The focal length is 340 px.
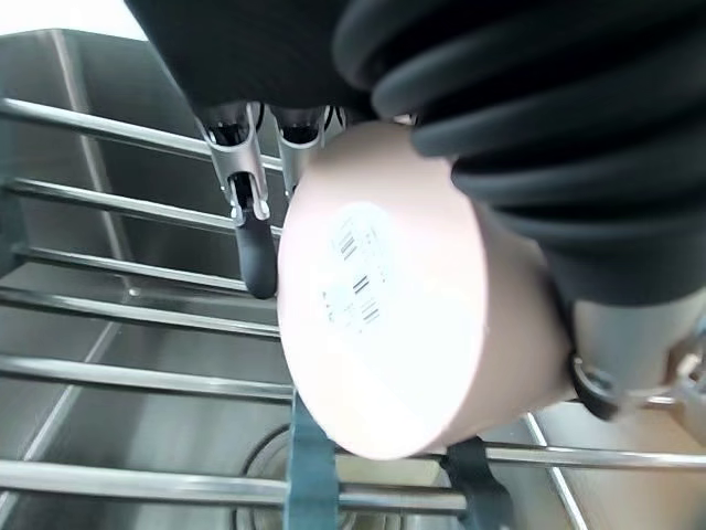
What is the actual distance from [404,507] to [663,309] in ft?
0.24

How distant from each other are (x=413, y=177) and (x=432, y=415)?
52mm

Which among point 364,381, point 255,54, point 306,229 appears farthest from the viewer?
point 306,229

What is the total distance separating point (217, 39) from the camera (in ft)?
0.21

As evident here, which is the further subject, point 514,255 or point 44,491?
point 44,491

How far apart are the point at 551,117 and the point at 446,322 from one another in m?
0.04

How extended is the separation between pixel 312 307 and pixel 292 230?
0.03 m

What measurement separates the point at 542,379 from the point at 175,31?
10.0 cm

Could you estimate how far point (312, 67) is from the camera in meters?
0.07

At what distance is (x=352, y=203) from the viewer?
0.301 ft

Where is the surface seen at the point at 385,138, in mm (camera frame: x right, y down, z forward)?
(7, -36, 83)

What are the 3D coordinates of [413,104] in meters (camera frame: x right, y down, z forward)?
(0.009, -0.028, 0.054)

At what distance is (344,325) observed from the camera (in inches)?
3.60

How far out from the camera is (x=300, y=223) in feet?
0.36

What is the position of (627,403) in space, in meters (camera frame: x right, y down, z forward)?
(0.055, 0.024, 0.070)

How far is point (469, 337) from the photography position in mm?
66

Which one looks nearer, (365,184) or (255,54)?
(255,54)

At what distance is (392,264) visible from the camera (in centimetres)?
8.0

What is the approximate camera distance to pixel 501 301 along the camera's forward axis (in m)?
0.07

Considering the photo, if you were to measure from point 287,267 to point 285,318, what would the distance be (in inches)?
0.69

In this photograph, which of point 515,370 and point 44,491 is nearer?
point 515,370

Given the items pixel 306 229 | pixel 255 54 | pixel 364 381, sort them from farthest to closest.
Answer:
pixel 306 229, pixel 364 381, pixel 255 54

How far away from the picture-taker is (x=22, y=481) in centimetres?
8.9
